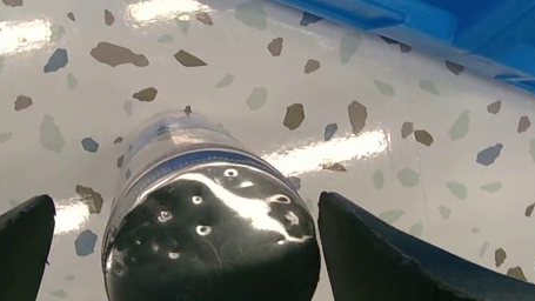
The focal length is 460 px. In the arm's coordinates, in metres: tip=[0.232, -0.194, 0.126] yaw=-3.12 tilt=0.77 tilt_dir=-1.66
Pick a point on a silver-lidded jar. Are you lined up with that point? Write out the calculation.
Silver-lidded jar: pixel (211, 251)
Spot straight below the gripper: (186, 201)
Error right in the image ≈ 0.003 m
Error up in the image ≈ -0.005 m
Image right, in the arm's axes = (cos(yaw), sin(yaw)) = (cos(-3.12), sin(-3.12)) = (-1.000, -0.022)
Image up, in the arm's axes = (-sin(yaw), cos(yaw)) = (0.022, -1.000)
Move = error right · image right + error up · image up = 0.003 · (-1.000, -0.022) + (-0.005) · (0.022, -1.000) = (-0.003, 0.005) m
Goal = tip + move = (0.232, -0.194) + (-0.003, 0.005) = (0.229, -0.189) m
Length of the move = √((-0.003)² + 0.005²) = 0.006 m
Lined up (within 0.02 m)? 0.006 < 0.02, so yes
